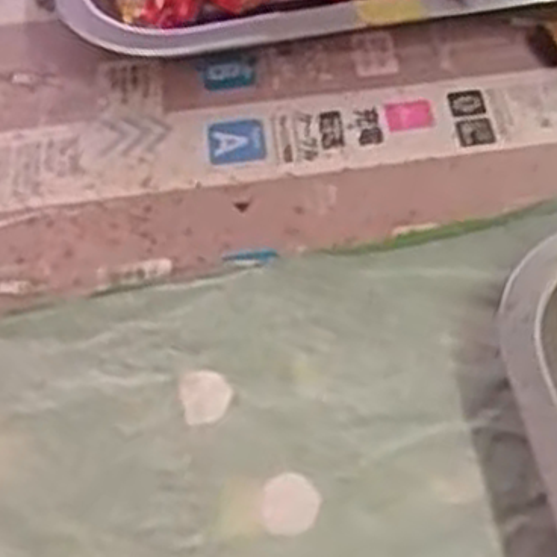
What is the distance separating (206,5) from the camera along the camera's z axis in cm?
42.0

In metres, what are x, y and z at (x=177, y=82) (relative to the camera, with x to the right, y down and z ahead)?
(-0.037, -0.073, 0.422)

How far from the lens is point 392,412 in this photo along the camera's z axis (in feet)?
1.098

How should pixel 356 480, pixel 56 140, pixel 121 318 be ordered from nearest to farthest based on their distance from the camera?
pixel 356 480 < pixel 121 318 < pixel 56 140

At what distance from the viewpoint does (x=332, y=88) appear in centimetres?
41.7

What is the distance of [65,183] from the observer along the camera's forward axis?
39.8 cm

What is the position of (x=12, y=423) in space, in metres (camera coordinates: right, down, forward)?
(-0.076, 0.041, 0.344)

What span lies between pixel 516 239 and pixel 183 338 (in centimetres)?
11.0

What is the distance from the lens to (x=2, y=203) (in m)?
0.395

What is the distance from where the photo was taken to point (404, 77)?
16.46 inches

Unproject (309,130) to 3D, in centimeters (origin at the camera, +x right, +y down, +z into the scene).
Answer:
(1.1, -5.3, 40.5)

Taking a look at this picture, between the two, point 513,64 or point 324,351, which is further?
point 513,64

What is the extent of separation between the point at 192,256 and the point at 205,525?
0.093 m

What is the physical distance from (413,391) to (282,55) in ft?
0.493

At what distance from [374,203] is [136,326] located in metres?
0.088

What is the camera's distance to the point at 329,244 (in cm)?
37.2

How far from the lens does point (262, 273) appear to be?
367 millimetres

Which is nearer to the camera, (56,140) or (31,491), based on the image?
(31,491)

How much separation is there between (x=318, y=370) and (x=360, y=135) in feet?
0.321

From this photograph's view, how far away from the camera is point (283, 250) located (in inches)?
14.65

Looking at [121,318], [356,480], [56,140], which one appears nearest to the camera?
[356,480]

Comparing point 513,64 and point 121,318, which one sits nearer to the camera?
point 121,318

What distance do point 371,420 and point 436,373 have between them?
0.025m
